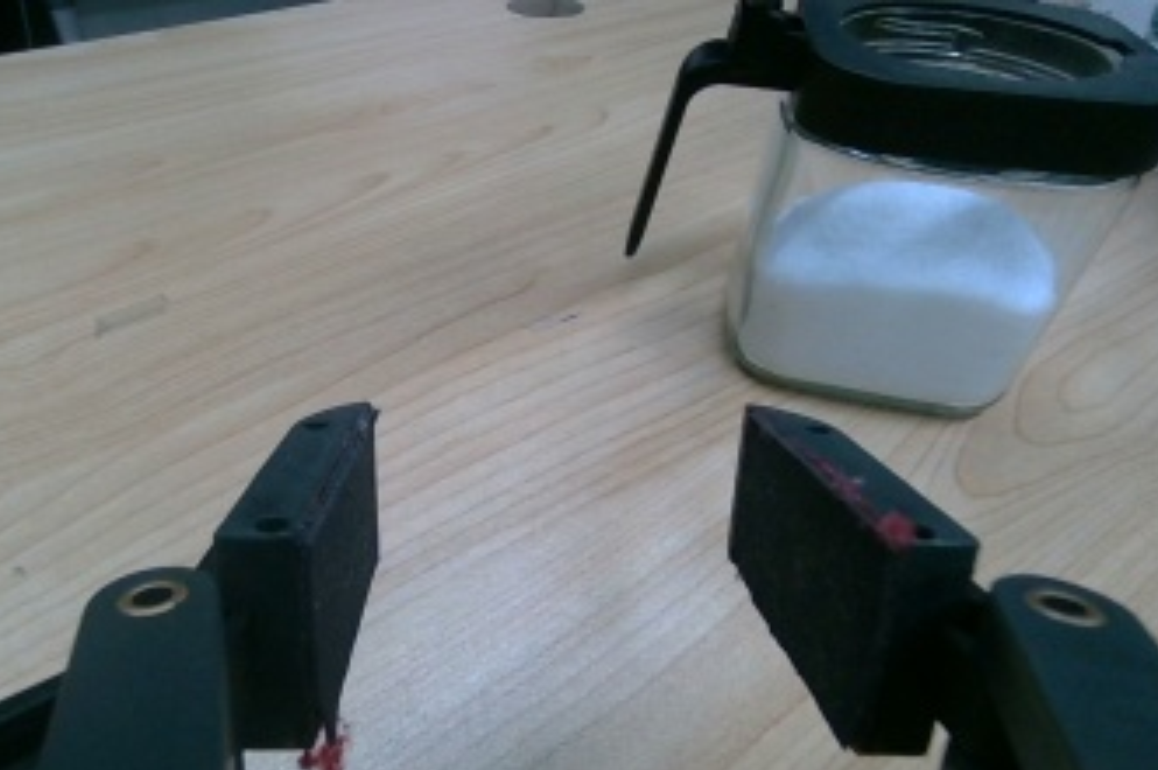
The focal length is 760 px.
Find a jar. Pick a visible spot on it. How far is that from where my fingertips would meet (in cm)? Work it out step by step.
Where the fingertips would meet: pixel (548, 471), depth ≈ 11.4 cm
Jar: pixel (981, 120), depth ≈ 14.7 cm
Ahead = object depth - fingertip depth = 14.7 - 11.4 = 3.3 cm
Right of the fingertips ≈ 8.7 cm
Down from the fingertips ≈ -6.6 cm
Total distance = sqrt(ahead^2 + right^2 + down^2) = sqrt(3.3^2 + 8.7^2 + (-6.6)^2) = 11.4 cm
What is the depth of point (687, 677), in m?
0.14
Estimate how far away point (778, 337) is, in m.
0.20
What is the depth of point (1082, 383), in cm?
20.9
